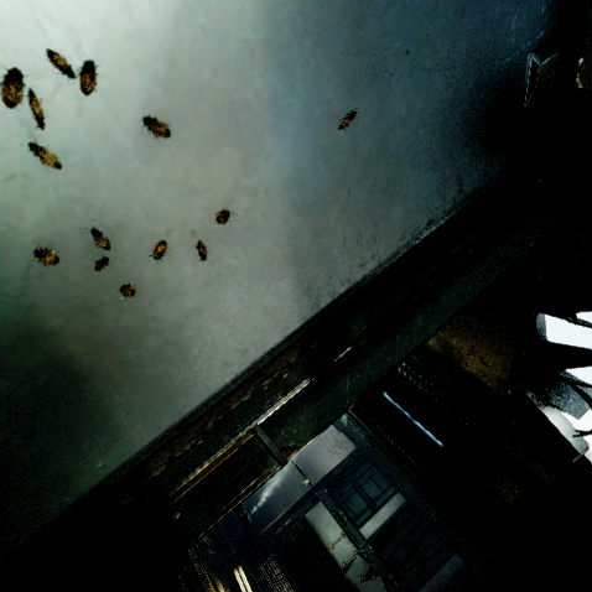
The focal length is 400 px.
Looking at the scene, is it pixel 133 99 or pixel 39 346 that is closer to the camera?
pixel 133 99

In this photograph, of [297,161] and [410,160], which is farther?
[410,160]

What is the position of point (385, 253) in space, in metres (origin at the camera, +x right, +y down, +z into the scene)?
(0.23, -0.11, 1.03)

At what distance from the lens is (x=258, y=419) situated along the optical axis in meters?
1.06

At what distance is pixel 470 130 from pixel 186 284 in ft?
2.55

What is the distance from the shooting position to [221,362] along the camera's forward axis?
87 cm

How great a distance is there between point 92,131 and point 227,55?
0.72 feet

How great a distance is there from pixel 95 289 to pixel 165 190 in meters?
0.19

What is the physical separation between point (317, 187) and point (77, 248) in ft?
1.46

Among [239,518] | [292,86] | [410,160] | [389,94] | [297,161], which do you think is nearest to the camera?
[292,86]

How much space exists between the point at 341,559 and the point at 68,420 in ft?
36.8

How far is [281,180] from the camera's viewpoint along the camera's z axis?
2.40ft

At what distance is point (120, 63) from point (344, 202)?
0.49m

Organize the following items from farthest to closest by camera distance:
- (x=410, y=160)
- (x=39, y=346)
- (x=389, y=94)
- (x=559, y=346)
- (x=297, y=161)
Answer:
(x=559, y=346), (x=410, y=160), (x=389, y=94), (x=297, y=161), (x=39, y=346)

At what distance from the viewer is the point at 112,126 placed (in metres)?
0.53

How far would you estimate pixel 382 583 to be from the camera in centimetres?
922

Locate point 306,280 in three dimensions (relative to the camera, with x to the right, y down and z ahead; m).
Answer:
(0.02, -0.03, 0.90)

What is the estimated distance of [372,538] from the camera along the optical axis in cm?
994

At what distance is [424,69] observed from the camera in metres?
0.81

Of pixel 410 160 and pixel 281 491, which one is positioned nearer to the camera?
pixel 410 160

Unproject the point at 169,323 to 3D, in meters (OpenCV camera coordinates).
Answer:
(-0.24, 0.05, 0.74)

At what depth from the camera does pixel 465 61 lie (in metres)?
0.86

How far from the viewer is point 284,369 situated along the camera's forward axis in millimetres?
1015
